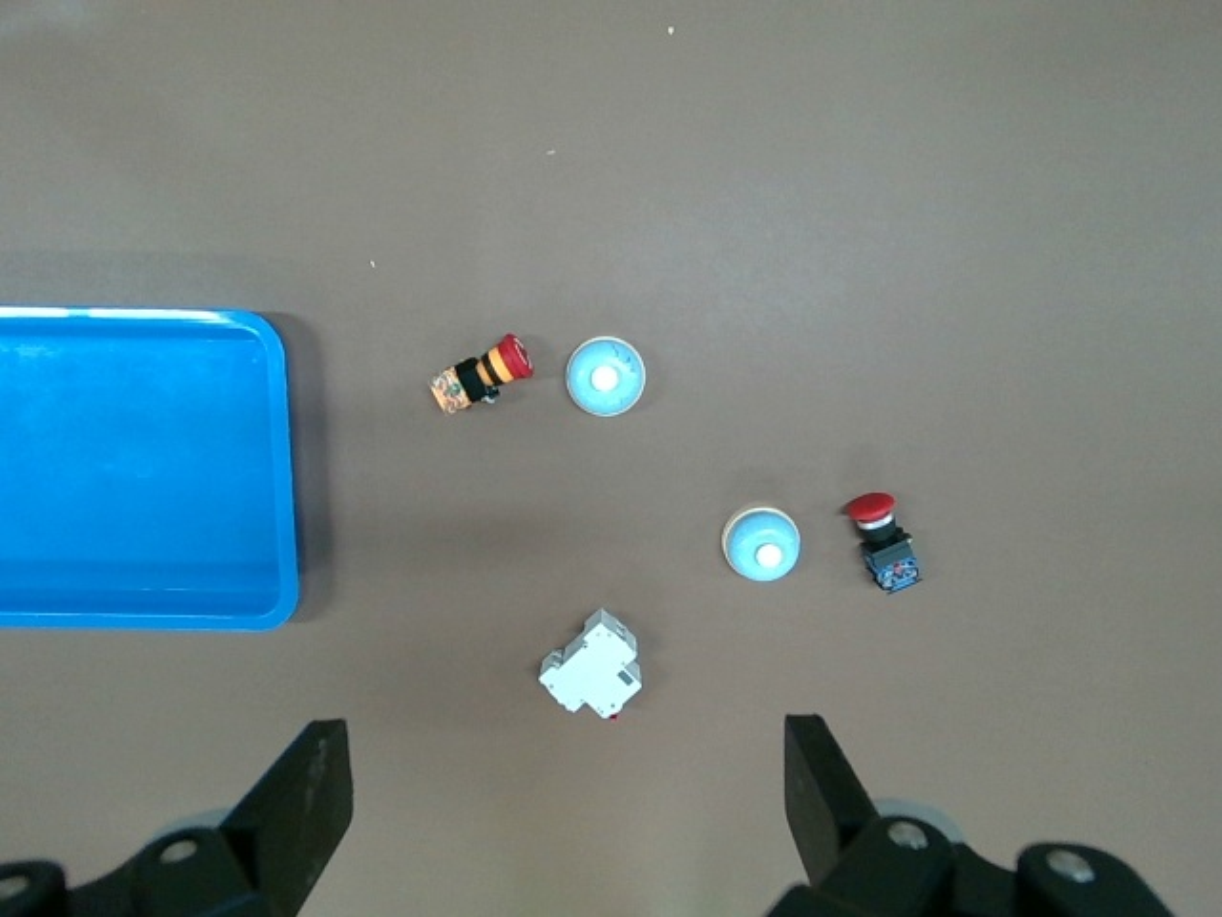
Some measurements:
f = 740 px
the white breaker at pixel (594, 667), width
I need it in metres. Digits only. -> 0.084
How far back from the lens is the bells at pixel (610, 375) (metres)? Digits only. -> 0.568
